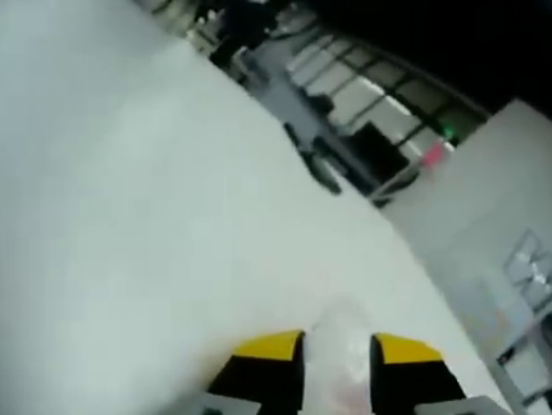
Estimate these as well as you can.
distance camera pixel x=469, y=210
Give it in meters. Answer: 1.99
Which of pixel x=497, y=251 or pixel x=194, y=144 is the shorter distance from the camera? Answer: pixel x=194, y=144
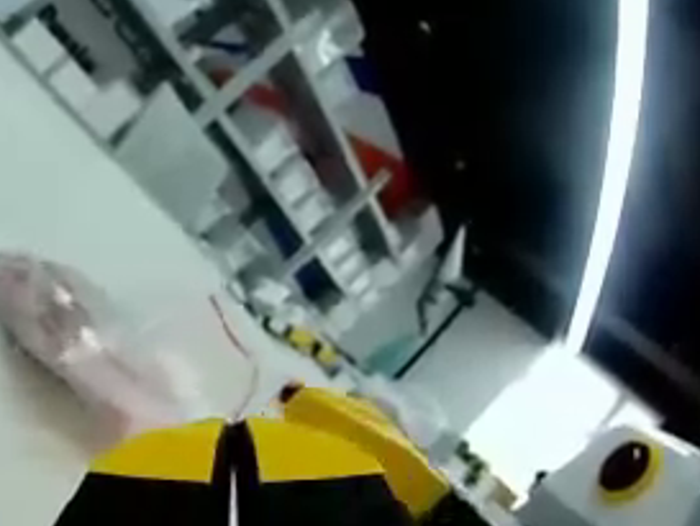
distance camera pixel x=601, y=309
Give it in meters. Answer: 4.50
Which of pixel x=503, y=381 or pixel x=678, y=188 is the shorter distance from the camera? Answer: pixel x=678, y=188
